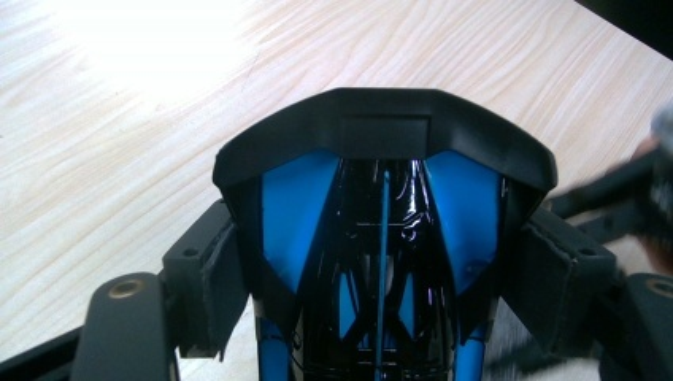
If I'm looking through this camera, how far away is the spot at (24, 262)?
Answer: ~7.8 inches
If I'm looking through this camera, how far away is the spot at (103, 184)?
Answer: ~8.7 inches
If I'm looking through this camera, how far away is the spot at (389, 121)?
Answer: ~2.7 inches
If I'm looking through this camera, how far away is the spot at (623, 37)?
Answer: ~13.5 inches
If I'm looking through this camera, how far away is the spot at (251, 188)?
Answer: ~2.9 inches
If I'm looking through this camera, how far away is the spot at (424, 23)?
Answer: ~12.5 inches
